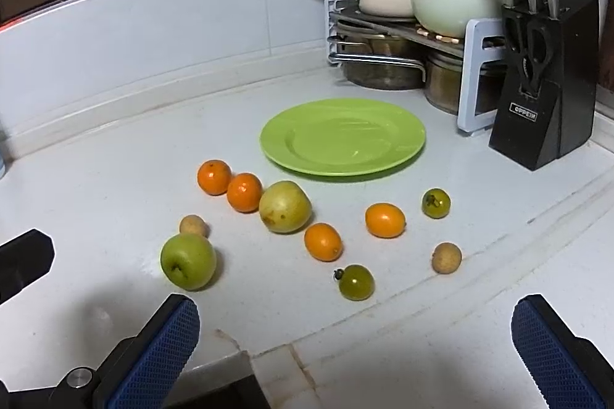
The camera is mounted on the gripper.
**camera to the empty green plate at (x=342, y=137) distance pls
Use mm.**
Depth: 522 mm.

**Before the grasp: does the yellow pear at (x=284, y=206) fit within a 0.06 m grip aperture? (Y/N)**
Y

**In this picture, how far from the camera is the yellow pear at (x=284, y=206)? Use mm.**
Approximately 346 mm.

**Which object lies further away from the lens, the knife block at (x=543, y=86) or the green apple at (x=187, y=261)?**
Probably the knife block.

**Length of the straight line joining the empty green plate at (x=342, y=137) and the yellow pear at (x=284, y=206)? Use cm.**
About 20.0 cm, straight-line.

